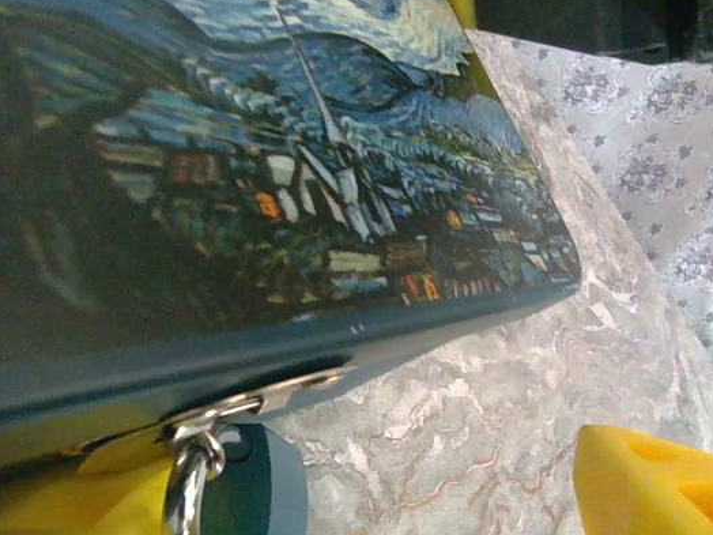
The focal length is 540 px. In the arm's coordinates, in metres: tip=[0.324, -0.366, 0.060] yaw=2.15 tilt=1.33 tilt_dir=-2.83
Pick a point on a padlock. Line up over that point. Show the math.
Padlock: pixel (257, 505)
Going straight down, the gripper lands at: (258, 514)
Offset right in the image ≈ -0.018 m
Offset up in the image ≈ -0.009 m
Image right, in the arm's axes = (cos(yaw), sin(yaw)) = (cos(2.15), sin(2.15)) = (-0.547, 0.837)
Image up, in the arm's axes = (-sin(yaw), cos(yaw)) = (-0.837, -0.547)
Move = offset right × image right + offset up × image up = -0.018 × (-0.547, 0.837) + (-0.009) × (-0.837, -0.547) = (0.017, -0.010) m
Goal = tip + move = (0.324, -0.366) + (0.017, -0.010) = (0.341, -0.376) m
Length of the move = √(0.017² + (-0.010)²) = 0.01972 m
Already lined up (within 0.02 m)? 0.01972 < 0.02, so yes
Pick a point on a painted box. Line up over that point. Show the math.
Painted box: pixel (270, 158)
Going straight down, the gripper lands at: (258, 514)
Offset right in the image ≈ -0.051 m (measured in the arm's xy plane; from this camera angle, the point appears right of the landing spot)
Offset up in the image ≈ 0.007 m
Image right, in the arm's axes = (cos(yaw), sin(yaw)) = (cos(2.15), sin(2.15)) = (-0.547, 0.837)
Image up, in the arm's axes = (-sin(yaw), cos(yaw)) = (-0.837, -0.547)
Move = offset right × image right + offset up × image up = -0.051 × (-0.547, 0.837) + 0.007 × (-0.837, -0.547) = (0.022, -0.047) m
Goal = tip + move = (0.324, -0.366) + (0.022, -0.047) = (0.346, -0.413) m
Length of the move = √(0.022² + (-0.047)²) = 0.052 m
Already lined up (within 0.02 m)? 0.052 ≥ 0.02, so no
